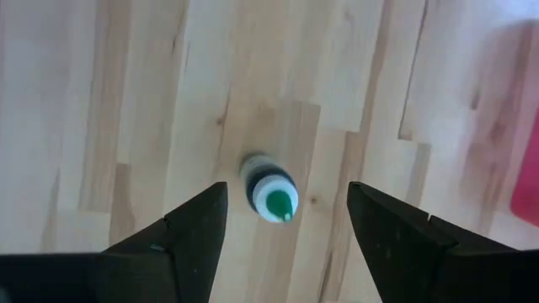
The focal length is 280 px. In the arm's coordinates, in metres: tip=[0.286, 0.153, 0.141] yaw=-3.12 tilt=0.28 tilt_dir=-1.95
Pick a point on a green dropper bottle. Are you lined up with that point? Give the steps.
Green dropper bottle: at (271, 189)
Where the gripper would land: (262, 152)
Gap right in the picture ≈ -0.002 m
Gap up in the picture ≈ -0.012 m
Picture right, in the arm's axes = (cos(yaw), sin(yaw)) = (cos(-3.12), sin(-3.12)) = (-1.000, -0.022)
Picture up, in the arm's axes = (-sin(yaw), cos(yaw)) = (0.022, -1.000)
Move = gap right * picture right + gap up * picture up = -0.002 * (-1.000, -0.022) + (-0.012) * (0.022, -1.000) = (0.002, 0.012) m
Target = tip + move = (0.286, 0.153) + (0.002, 0.012) = (0.288, 0.165) m
Length of the move = sqrt(0.002^2 + 0.012^2) = 0.012 m
Lined up (within 0.02 m)? 0.012 < 0.02, so yes
